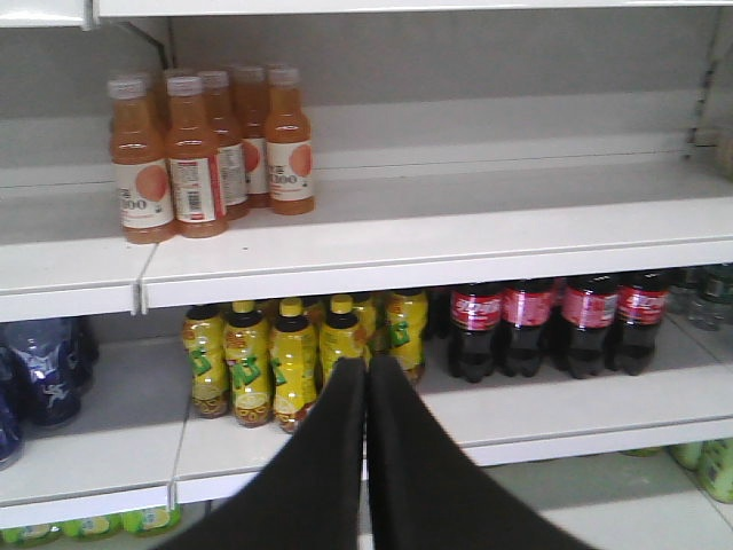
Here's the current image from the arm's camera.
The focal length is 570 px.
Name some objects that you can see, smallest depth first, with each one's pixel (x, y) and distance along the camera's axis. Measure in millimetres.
orange sauce bottle: [136, 148]; 672 mm
orange sauce bottle: [191, 146]; 685 mm
white metal shelf: [64, 251]; 700 mm
orange sauce bottle: [217, 94]; 722 mm
orange sauce bottle: [286, 128]; 760 mm
yellow bottle: [293, 340]; 761 mm
yellow bottle: [341, 335]; 766 mm
yellow bottle: [246, 330]; 773 mm
orange sauce bottle: [251, 88]; 779 mm
yellow bottle: [203, 325]; 788 mm
white metal shelf: [623, 212]; 793 mm
dark blue bottle: [41, 347]; 797 mm
white metal shelf: [120, 452]; 799 mm
yellow bottle: [406, 308]; 849 mm
dark cola bottle: [475, 307]; 859 mm
dark cola bottle: [590, 301]; 866 mm
dark cola bottle: [527, 304]; 868 mm
dark cola bottle: [630, 343]; 904 mm
white metal shelf: [612, 501]; 1013 mm

